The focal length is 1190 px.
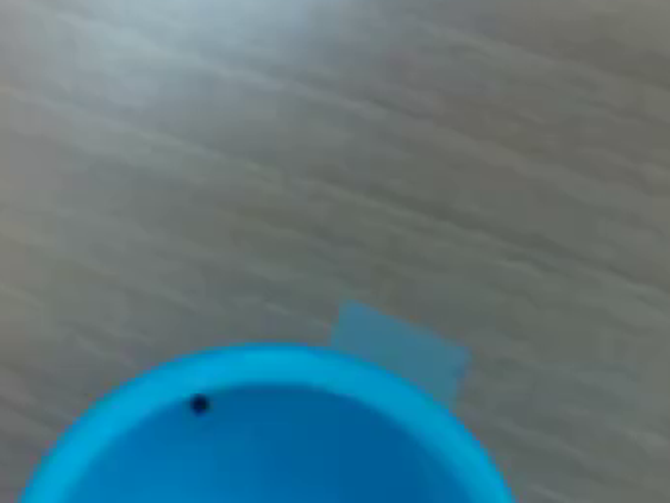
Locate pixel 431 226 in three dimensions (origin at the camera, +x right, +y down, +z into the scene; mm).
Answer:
(23, -6, 292)

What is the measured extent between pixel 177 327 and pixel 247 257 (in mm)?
24

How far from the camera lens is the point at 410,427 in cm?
21.9

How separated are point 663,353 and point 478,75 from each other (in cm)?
8.0

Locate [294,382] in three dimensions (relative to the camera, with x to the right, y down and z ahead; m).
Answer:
(-0.007, 0.024, 0.218)

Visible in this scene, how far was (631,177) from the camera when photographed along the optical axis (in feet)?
0.965

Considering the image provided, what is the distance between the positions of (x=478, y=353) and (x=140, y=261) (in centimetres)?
8.5

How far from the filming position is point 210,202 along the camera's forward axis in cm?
28.8

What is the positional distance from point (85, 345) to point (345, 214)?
7.1cm

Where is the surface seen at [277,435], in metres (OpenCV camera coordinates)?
(-0.014, 0.044, 0.285)

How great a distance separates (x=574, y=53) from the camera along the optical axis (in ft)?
0.960

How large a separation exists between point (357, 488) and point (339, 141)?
0.083 m

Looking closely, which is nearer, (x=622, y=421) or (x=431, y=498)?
(x=431, y=498)

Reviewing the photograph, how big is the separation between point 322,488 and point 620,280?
0.087 meters

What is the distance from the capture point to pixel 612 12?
293mm

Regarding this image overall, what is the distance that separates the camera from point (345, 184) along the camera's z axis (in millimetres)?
290

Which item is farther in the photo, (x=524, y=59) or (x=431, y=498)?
(x=524, y=59)

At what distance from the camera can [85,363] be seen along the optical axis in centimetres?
28.7

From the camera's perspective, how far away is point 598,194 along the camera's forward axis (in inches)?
11.57

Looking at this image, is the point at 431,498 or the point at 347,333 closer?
the point at 431,498

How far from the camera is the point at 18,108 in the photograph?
0.934ft
